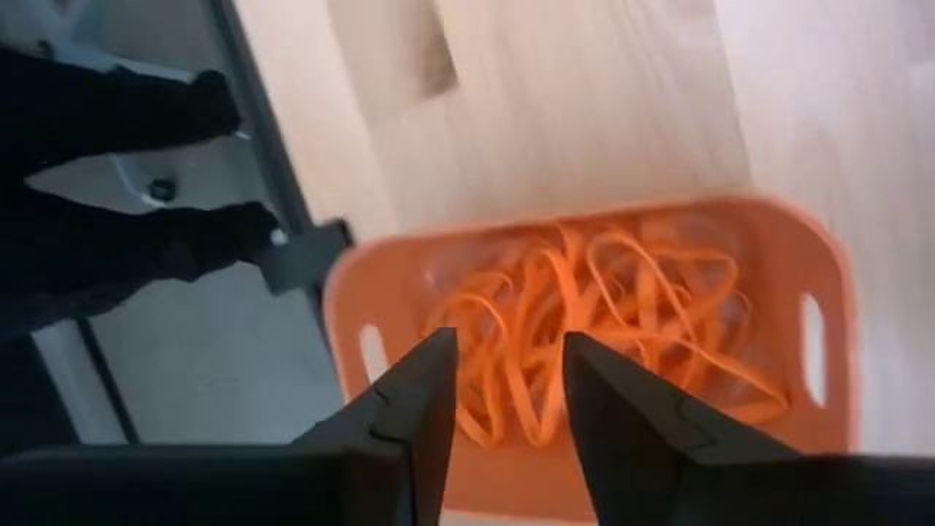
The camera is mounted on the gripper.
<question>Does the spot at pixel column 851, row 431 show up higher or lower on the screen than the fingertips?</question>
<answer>lower</answer>
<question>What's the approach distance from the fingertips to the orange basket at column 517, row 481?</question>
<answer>about 4.4 cm</answer>
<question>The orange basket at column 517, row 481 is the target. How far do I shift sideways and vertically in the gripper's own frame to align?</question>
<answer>0.8 cm right, 8.4 cm down</answer>
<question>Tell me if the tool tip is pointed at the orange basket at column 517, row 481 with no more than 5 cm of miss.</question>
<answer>no</answer>
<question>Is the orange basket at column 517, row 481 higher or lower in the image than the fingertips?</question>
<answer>lower</answer>
